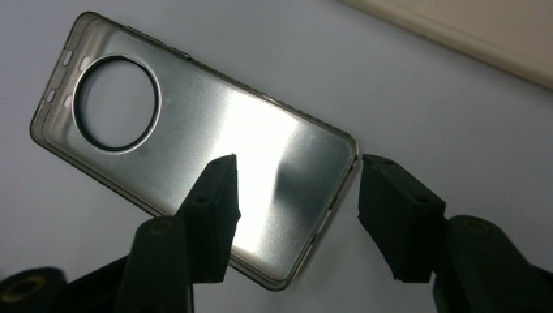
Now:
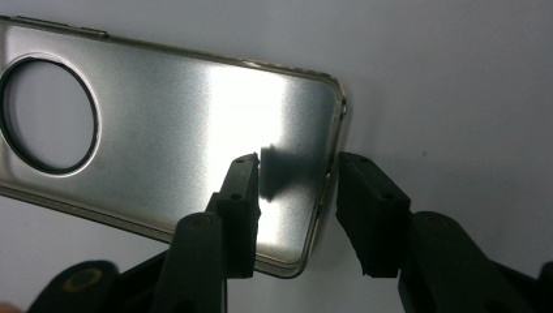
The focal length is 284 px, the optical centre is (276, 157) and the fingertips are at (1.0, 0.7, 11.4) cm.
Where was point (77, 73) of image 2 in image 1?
[154, 79]
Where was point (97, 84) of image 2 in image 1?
[166, 91]
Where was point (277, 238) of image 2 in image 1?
[270, 255]
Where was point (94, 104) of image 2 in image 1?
[158, 105]
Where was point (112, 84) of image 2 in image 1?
[178, 94]
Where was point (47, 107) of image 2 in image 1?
[118, 96]
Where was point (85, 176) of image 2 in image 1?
[126, 158]
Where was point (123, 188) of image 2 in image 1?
[155, 177]
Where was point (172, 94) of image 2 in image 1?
[217, 112]
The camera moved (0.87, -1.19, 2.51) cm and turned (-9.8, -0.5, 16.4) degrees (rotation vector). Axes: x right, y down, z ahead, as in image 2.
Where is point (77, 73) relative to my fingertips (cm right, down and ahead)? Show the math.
In image 1: (154, 79)
Lens distortion: small
Without the rotation = (154, 79) rotated by (9.8, 0.5, -16.4) degrees = (126, 65)
Shift in x = 126 - 77 = 49 px
Pixels from centre = 126 - 276 = -150 px
Depth = (focal length * move right - pixels from centre * move ahead) / shift = (284 * 0.87 - (-150) * 2.51) / 49 = (247.08 - (-376.5)) / 49 = 623.58 / 49 = 12.7 cm
Right of the camera = (x - centre x) * depth / focal length = (77 - 276) * 12.7 / 284 = -8.9 cm
Down from the camera = (y - centre y) * depth / focal length = (73 - 157) * 12.7 / 284 = -3.8 cm
Offset = (right, down, depth) - fingertips = (-8.9, -3.8, 12.7) - (1.0, 0.7, 11.4) = (-9.9, -4.5, 1.3) cm
Between the fingers? no
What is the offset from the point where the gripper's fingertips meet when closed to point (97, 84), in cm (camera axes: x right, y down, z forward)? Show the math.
In image 1: (166, 91)
Lens distortion: small
Without the rotation = (166, 91) rotated by (9.8, 0.5, -16.4) degrees = (142, 74)
Shift in x = 142 - 97 = 45 px
Pixels from centre = 142 - 276 = -134 px
Depth = (focal length * move right - pixels from centre * move ahead) / shift = (284 * 0.87 - (-134) * 2.51) / 45 = (247.08 - (-336.34)) / 45 = 583.42 / 45 = 13.0 cm
Right of the camera = (x - centre x) * depth / focal length = (97 - 276) * 13.0 / 284 = -8.2 cm
Down from the camera = (y - centre y) * depth / focal length = (84 - 157) * 13.0 / 284 = -3.3 cm
Offset = (right, down, depth) - fingertips = (-8.2, -3.3, 13.0) - (1.0, 0.7, 11.4) = (-9.2, -4.0, 1.6) cm
Between the fingers? no
